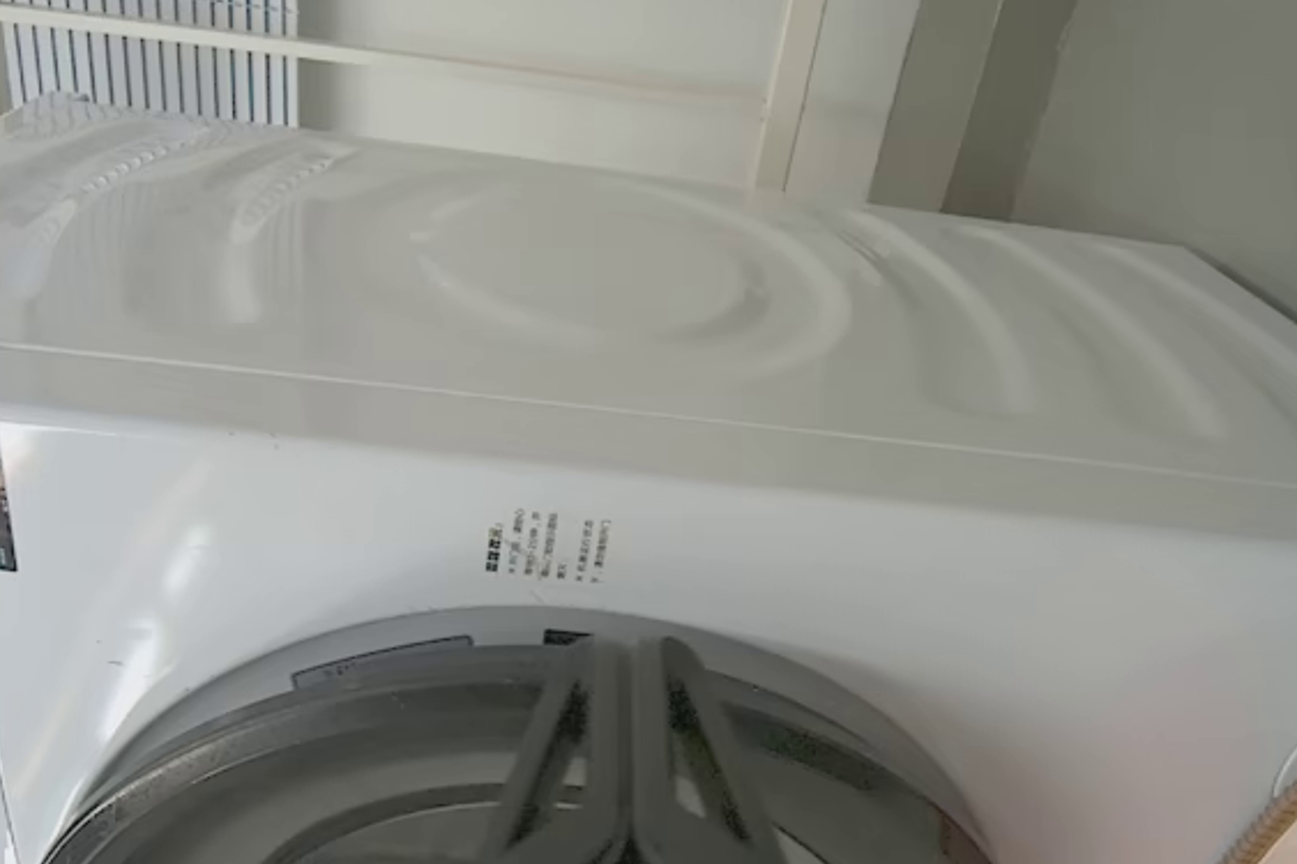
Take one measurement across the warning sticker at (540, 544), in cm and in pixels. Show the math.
True span ≈ 4.9 cm
Endpoints: (488, 539), (609, 551)
Span in pixels = sqrt((609 - 488)^2 + (551 - 539)^2) = 122 px
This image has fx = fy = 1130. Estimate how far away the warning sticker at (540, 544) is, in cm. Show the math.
Distance = focal length * true span / span in pixels = 1130 * 4.9 / 122 = 45.4 cm
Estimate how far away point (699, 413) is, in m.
0.499
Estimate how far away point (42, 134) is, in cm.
73.3
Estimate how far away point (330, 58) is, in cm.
128.9
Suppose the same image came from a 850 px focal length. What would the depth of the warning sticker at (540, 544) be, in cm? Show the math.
Distance = focal length * true span / span in pixels = 850 * 4.9 / 122 = 34.1 cm
